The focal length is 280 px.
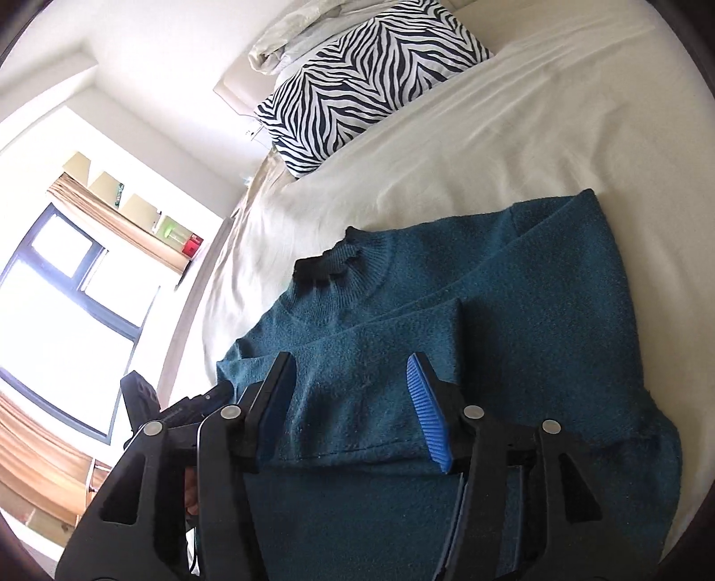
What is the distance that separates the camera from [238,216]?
40.54 inches

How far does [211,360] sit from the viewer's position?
1.455ft

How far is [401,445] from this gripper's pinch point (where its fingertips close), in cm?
7.4

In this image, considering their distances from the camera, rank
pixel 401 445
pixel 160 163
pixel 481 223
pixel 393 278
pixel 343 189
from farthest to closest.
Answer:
pixel 160 163
pixel 343 189
pixel 393 278
pixel 481 223
pixel 401 445

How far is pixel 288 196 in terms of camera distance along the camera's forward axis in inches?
24.87

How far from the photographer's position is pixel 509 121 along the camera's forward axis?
0.227m

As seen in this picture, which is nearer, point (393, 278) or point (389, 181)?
point (393, 278)

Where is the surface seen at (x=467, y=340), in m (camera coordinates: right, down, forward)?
(0.075, 0.034, 0.162)

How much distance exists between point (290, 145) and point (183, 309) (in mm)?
1168

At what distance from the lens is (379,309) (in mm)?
234

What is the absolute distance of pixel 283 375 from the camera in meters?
0.102

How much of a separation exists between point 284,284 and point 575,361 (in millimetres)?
357

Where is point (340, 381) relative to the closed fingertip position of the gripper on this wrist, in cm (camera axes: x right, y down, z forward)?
(-0.8, 4.0, 8.8)

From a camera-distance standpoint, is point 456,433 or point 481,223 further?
point 481,223

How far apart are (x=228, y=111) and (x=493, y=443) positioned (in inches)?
83.77

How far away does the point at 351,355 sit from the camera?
0.730 ft

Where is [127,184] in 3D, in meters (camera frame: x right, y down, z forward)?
(-1.756, -0.815, 1.560)

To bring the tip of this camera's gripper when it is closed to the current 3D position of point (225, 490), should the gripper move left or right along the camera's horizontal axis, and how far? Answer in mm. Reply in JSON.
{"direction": "left", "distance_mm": 29}

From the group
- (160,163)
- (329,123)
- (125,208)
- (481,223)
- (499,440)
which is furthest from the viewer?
(125,208)

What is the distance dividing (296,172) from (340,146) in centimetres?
15.3

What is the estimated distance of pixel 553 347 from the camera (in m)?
0.117

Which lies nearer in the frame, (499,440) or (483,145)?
(499,440)

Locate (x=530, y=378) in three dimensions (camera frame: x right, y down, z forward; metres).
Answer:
(0.097, 0.049, 0.120)

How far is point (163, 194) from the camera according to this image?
167.0 centimetres

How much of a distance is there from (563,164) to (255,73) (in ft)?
5.694

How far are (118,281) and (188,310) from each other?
129.8 centimetres

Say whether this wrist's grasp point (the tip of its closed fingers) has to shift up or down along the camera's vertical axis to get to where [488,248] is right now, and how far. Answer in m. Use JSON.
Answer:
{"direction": "up", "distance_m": 0.065}
